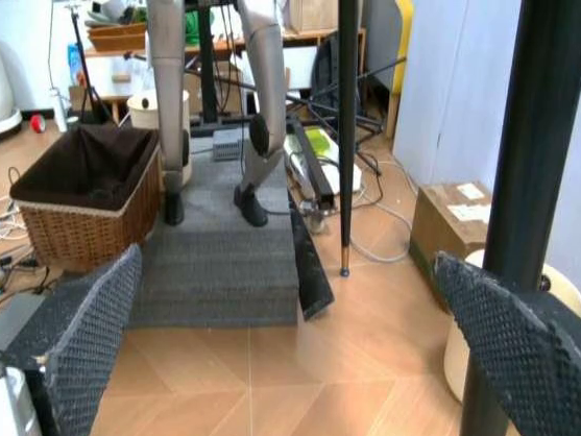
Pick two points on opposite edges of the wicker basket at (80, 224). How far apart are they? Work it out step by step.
Physical size ~ 46.0 cm
Edges: (32, 243), (160, 194)
Size in pixels = sqrt((160 - 32)**2 + (243 - 194)**2) = 137 px
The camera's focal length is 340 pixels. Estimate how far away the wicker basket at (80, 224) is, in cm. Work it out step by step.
Depth = focal length * physical size / size in pixels = 340 * 46.0 / 137 = 114.2 cm
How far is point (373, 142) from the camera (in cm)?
217.5
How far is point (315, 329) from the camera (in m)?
1.108
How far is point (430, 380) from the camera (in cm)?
96.9
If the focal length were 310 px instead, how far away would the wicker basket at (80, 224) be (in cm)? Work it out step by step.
Depth = focal length * physical size / size in pixels = 310 * 46.0 / 137 = 104.1 cm
